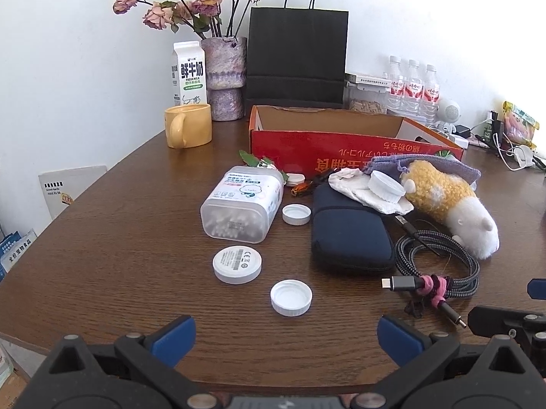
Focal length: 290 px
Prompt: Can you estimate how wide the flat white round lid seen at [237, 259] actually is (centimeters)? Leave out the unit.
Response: 4.0

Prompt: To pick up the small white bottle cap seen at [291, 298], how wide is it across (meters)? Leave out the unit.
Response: 0.030

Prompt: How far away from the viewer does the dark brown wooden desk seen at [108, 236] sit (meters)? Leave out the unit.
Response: 0.271

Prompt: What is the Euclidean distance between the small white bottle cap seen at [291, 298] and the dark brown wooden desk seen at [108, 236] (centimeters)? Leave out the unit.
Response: 21.5

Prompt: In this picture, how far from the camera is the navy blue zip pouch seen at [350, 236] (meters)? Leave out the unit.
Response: 0.241

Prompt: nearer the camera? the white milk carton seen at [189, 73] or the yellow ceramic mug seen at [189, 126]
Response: yellow ceramic mug

